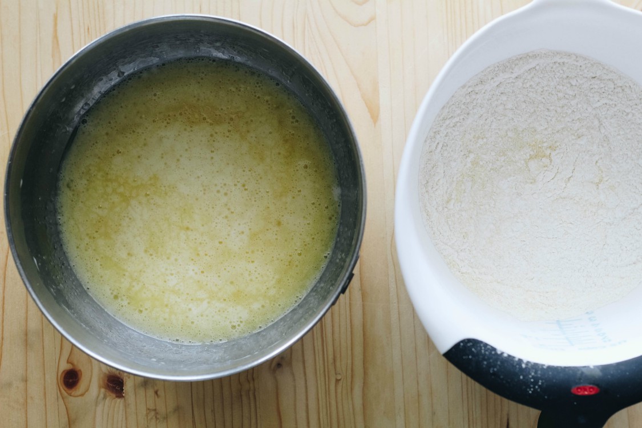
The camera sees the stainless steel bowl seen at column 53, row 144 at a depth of 22 in.
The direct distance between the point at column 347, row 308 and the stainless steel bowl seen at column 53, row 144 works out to 8 in.
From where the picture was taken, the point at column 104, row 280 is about 22 in away.
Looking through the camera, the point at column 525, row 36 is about 21 in away.
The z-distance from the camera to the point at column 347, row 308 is 22 in.
